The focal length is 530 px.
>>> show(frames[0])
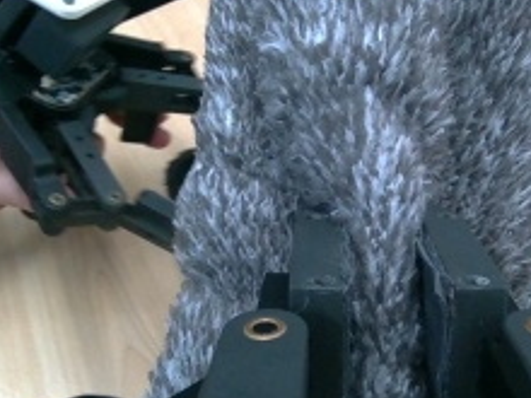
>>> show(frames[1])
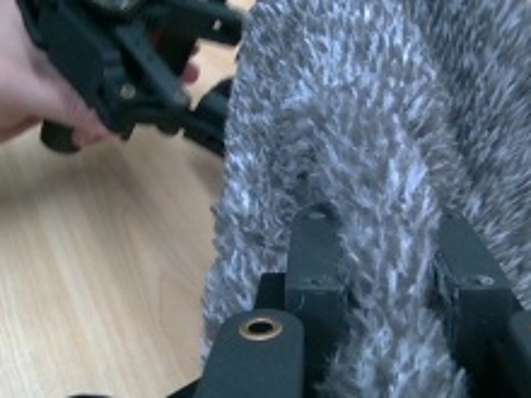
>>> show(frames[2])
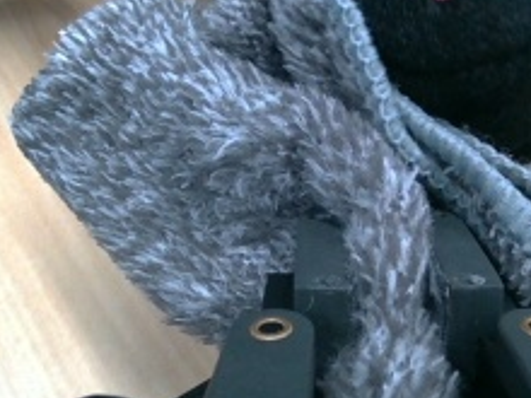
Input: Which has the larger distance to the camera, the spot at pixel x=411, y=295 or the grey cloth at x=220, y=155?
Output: the grey cloth at x=220, y=155
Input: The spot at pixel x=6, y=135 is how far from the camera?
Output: 0.246m
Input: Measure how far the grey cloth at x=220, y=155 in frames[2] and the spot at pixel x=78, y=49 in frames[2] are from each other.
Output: 0.053m
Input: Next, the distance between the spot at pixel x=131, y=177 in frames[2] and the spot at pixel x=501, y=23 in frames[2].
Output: 0.090m
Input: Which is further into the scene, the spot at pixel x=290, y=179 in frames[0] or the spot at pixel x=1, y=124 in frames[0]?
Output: the spot at pixel x=1, y=124 in frames[0]
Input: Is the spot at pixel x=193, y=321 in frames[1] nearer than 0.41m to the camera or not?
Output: yes
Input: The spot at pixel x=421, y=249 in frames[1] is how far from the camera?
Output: 0.084m
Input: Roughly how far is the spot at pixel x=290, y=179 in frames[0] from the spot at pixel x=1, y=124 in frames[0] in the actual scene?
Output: 0.173m
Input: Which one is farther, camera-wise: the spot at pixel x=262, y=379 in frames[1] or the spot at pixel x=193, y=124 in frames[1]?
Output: the spot at pixel x=193, y=124 in frames[1]
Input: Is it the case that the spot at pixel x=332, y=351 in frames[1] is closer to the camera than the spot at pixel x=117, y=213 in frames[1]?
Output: yes
